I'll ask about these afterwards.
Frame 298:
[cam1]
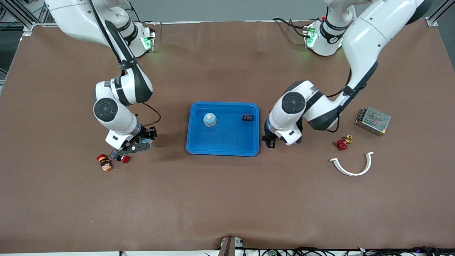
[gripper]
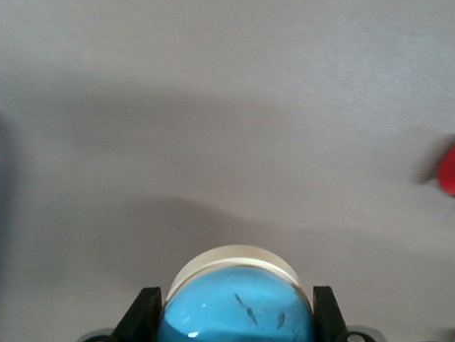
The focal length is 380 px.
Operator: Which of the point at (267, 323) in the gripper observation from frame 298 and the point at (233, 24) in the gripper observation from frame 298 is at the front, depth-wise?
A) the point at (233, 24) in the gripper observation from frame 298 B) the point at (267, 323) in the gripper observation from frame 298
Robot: B
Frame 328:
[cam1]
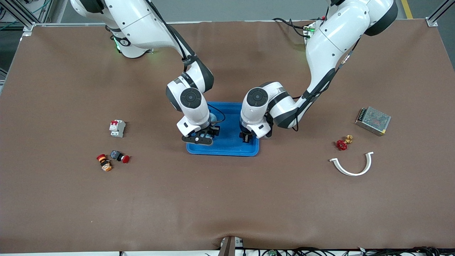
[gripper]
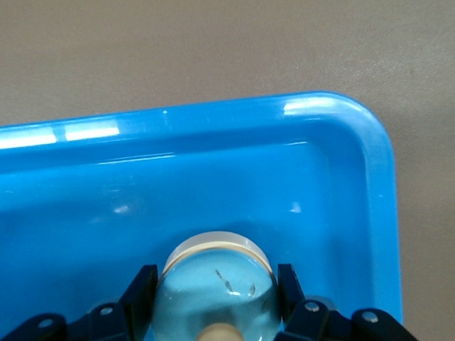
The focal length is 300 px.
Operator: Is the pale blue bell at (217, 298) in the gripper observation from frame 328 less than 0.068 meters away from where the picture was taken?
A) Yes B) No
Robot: B
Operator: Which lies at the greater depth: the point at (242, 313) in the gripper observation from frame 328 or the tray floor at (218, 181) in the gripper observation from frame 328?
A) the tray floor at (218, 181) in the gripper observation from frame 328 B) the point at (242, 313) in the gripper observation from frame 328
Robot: A
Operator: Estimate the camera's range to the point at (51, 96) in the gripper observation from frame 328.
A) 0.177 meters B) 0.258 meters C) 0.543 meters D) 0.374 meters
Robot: A
